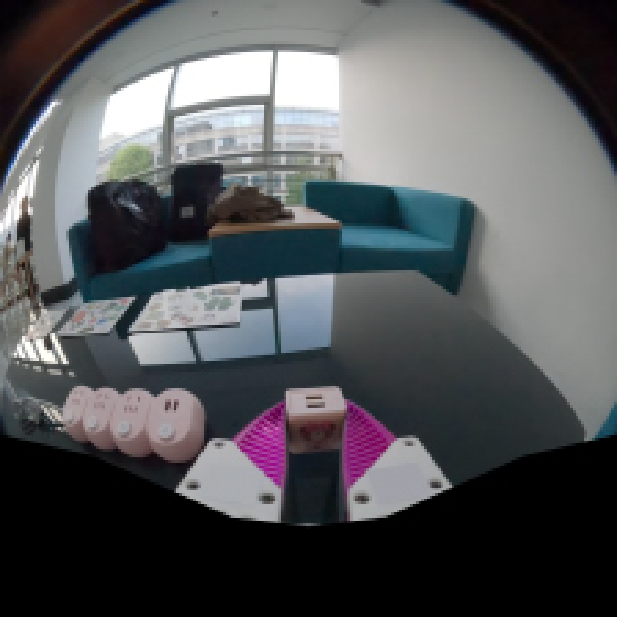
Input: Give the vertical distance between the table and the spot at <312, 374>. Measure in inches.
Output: roughly 0.0 in
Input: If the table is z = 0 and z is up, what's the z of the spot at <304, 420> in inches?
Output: roughly 3.2 in
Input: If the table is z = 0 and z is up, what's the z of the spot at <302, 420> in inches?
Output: roughly 3.2 in
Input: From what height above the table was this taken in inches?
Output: roughly 8.0 in
